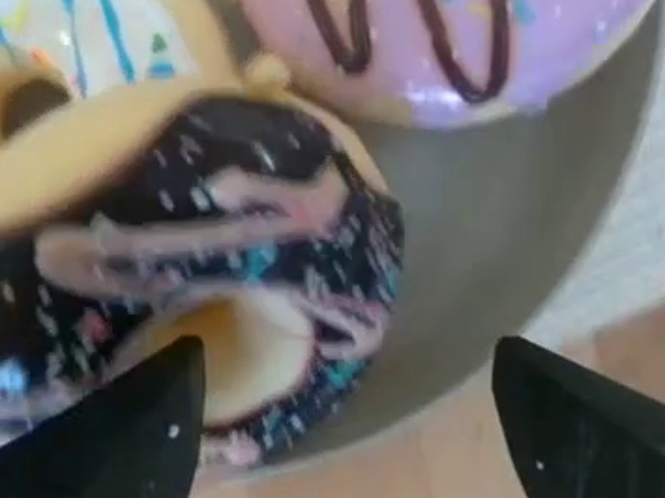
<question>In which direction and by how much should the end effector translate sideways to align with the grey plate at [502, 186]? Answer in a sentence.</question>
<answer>In the left-right direction, the grey plate is displaced from the claw by 34 millimeters to the right.</answer>
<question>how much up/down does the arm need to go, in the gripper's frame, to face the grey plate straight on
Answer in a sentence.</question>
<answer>For the arm to point straight at the grey plate, its up/down shift in the gripper's own frame is 29 millimeters up.</answer>
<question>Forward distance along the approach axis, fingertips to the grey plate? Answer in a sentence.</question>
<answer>For the fingertips to be even with the grey plate, the arm must advance 31 millimeters.</answer>
